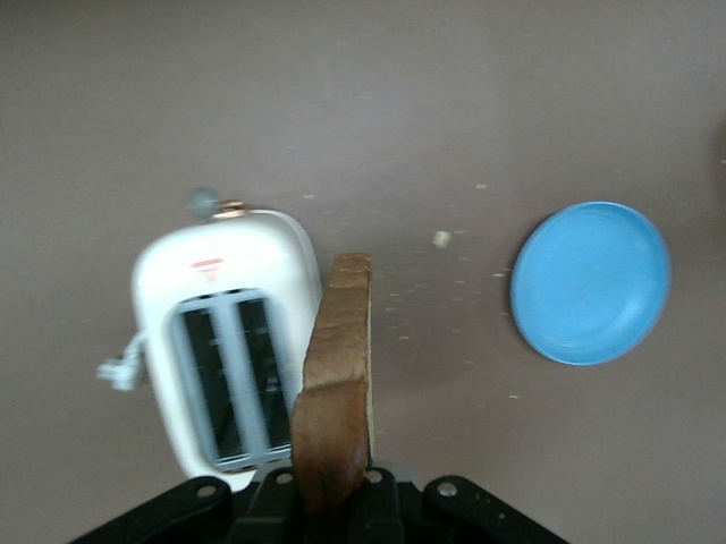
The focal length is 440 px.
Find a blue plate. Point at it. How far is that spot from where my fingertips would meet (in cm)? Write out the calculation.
Where the fingertips would meet: at (339, 443), depth ≈ 16.4 cm
Blue plate: at (591, 277), depth ≈ 53.7 cm
Forward = object depth − fingertip depth = 53.7 − 16.4 = 37.3 cm
Right of the fingertips ≈ 28.6 cm
Down from the fingertips ≈ -6.2 cm
Distance = √(forward² + right² + down²) = √(37.3² + 28.6² + (-6.2)²) = 47.4 cm
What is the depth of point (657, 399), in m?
0.59
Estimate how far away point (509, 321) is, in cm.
53.9
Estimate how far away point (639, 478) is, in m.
0.60
